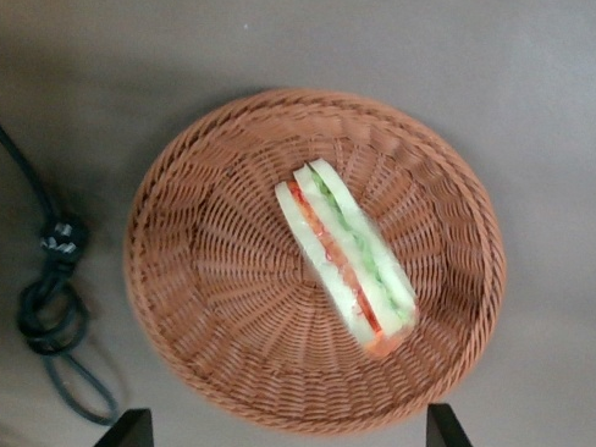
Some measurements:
The round reddish-brown woven basket width? (Unit: m) Digits only.

0.288

Tell me which of the sandwich and the round reddish-brown woven basket is more distant from the lens.

round reddish-brown woven basket

